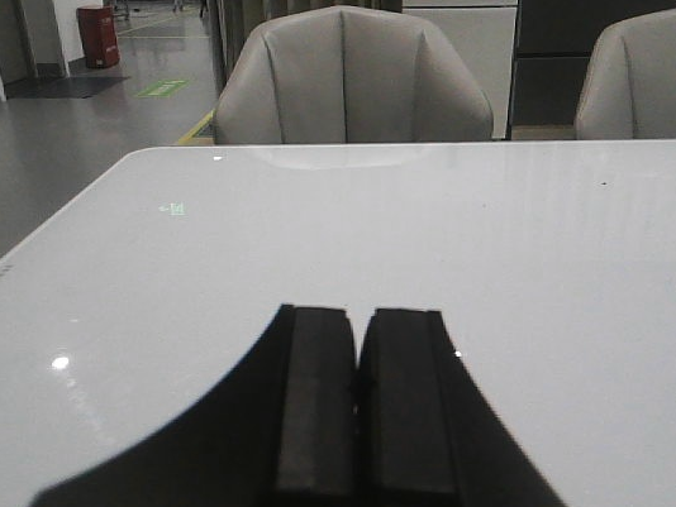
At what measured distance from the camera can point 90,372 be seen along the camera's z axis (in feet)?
1.427

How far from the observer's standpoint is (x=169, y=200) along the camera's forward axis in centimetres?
72.5

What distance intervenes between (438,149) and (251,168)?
264 mm

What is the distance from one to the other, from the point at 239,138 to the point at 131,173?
267mm

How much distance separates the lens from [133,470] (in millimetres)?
69

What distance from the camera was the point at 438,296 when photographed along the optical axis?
0.505 meters

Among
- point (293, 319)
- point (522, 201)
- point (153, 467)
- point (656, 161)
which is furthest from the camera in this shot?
point (656, 161)

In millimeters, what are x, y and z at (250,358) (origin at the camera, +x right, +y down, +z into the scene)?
(-13, 16, 97)

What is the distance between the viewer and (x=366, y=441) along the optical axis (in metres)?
0.085

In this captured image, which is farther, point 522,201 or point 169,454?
point 522,201

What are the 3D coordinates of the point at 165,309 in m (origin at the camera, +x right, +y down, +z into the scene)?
(-0.137, 0.044, 0.505)

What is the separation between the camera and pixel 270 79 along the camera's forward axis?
109.7cm

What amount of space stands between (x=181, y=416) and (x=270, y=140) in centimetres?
103.9

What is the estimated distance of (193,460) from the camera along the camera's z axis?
7.2 centimetres

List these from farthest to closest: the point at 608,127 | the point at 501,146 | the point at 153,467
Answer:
the point at 608,127, the point at 501,146, the point at 153,467

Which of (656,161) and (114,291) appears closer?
(114,291)

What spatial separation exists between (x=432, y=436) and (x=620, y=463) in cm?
30.6

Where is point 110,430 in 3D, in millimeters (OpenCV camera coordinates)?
(-133, 104, 381)

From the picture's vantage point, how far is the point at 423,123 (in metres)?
1.109

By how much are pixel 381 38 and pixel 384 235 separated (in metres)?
0.634

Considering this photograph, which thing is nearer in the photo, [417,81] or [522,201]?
[522,201]

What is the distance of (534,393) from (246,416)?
1.129ft

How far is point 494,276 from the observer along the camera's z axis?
20.90 inches
